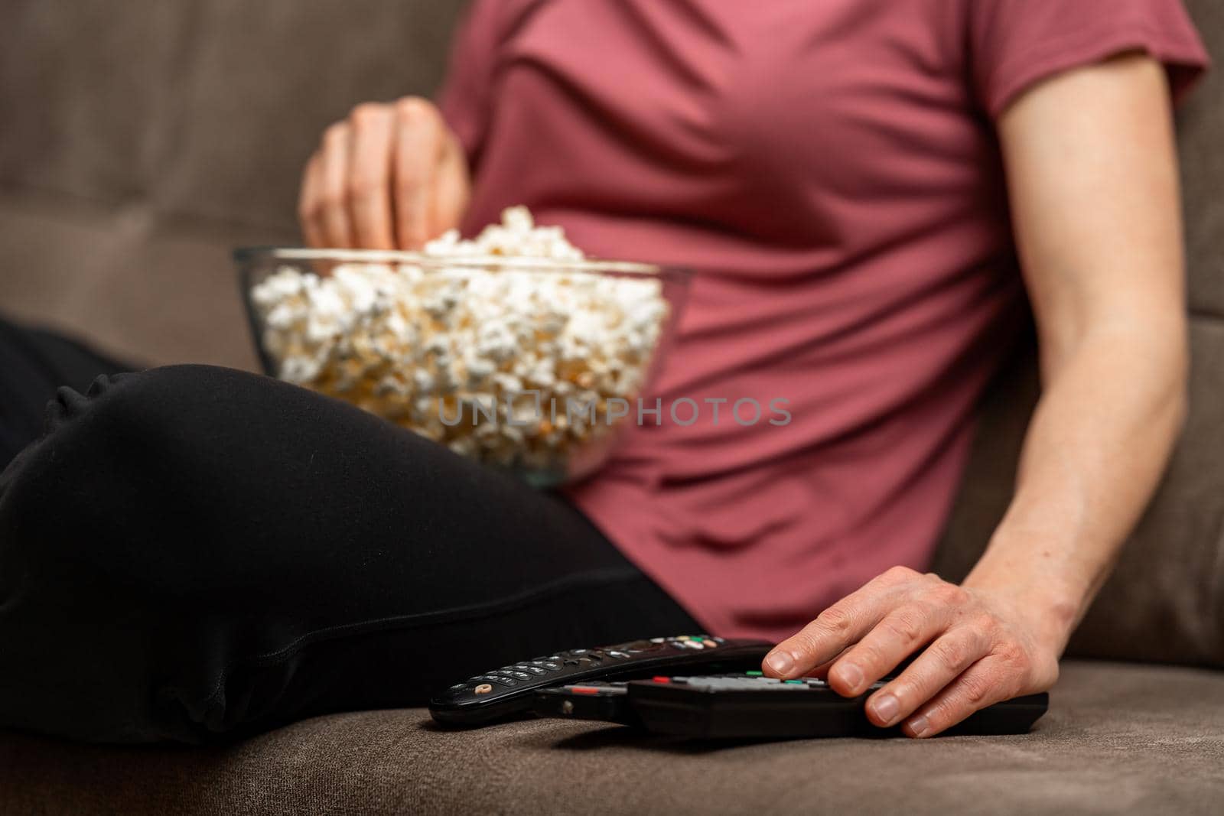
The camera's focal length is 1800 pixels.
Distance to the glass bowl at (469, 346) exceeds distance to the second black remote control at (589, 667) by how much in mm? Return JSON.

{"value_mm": 130}

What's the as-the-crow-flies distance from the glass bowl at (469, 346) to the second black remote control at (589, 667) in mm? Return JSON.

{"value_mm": 205}

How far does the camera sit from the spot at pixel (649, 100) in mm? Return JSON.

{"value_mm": 1117}

